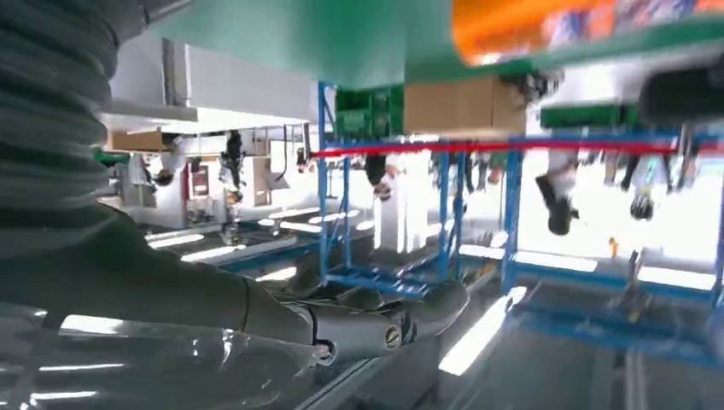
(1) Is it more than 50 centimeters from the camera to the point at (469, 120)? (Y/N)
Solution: Y
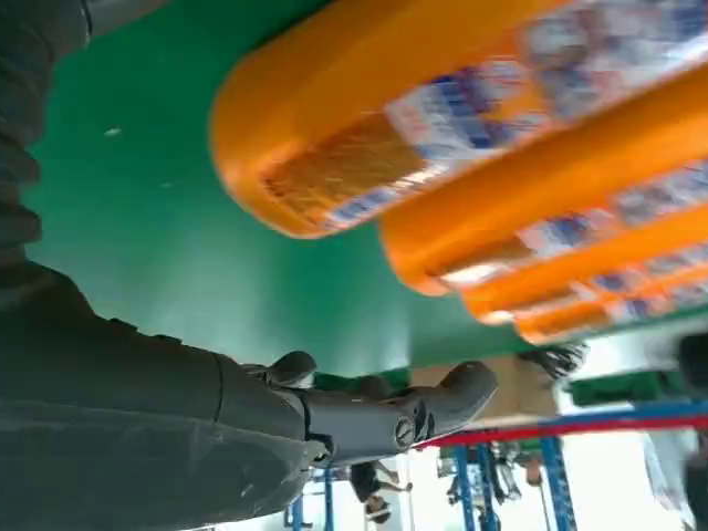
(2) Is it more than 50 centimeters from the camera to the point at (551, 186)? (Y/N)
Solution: N
